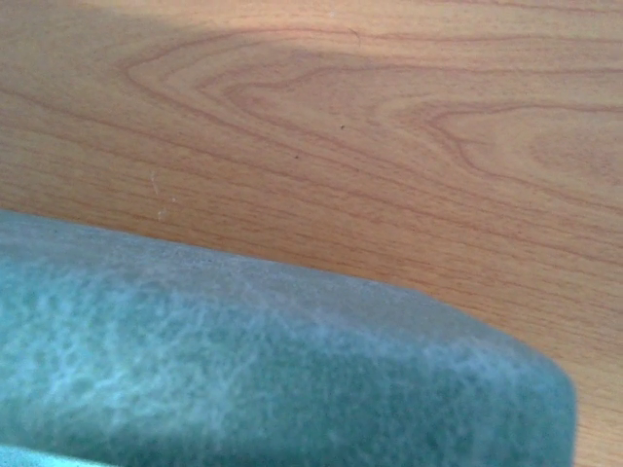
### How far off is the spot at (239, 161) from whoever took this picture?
11.9 cm.

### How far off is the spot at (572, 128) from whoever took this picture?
11.8 cm.

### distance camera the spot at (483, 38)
12.1 cm.

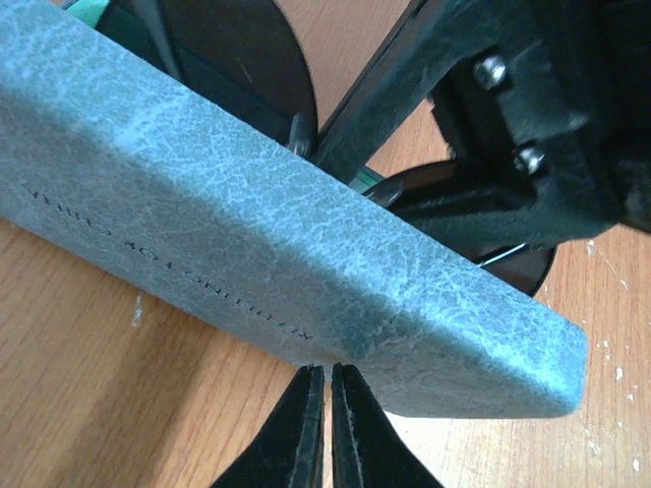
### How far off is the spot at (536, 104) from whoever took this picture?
7.8 cm.

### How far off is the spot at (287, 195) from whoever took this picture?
6.2 cm.

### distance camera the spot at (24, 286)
11.5 cm.

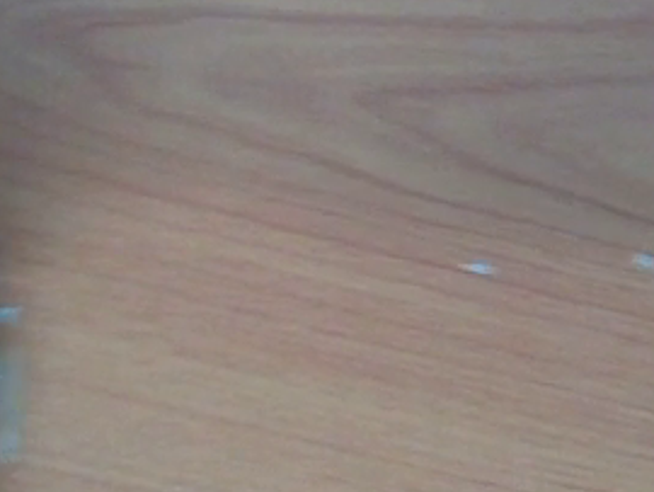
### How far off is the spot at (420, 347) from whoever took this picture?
20.3 cm.

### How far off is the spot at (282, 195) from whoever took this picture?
20.5 cm.

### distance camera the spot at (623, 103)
21.2 cm.

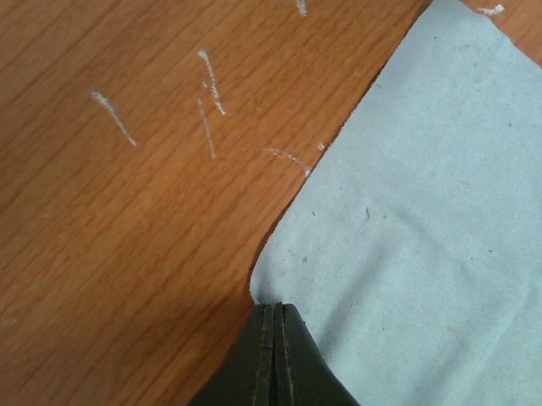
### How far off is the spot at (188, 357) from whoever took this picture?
9.5 cm.

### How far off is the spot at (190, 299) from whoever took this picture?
9.5 cm.

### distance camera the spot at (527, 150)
11.5 cm.

